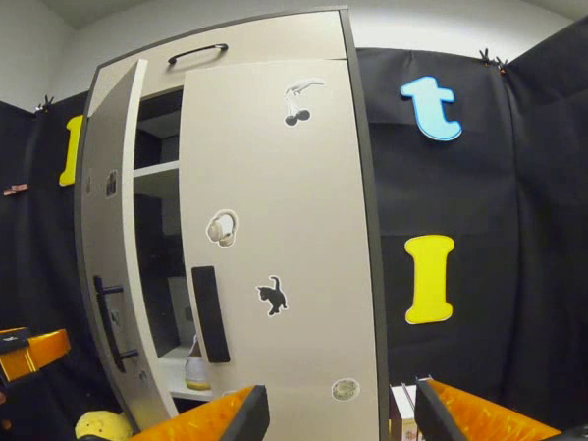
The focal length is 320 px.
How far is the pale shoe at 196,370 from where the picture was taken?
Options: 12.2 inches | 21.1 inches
21.1 inches

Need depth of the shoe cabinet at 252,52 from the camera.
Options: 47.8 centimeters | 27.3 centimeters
47.8 centimeters

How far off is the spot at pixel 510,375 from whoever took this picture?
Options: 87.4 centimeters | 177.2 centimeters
87.4 centimeters

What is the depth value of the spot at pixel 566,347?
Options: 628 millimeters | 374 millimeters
628 millimeters

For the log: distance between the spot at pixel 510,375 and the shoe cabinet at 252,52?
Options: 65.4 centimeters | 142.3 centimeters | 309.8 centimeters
142.3 centimeters

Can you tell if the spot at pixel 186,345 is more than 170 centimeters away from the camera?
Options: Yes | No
No

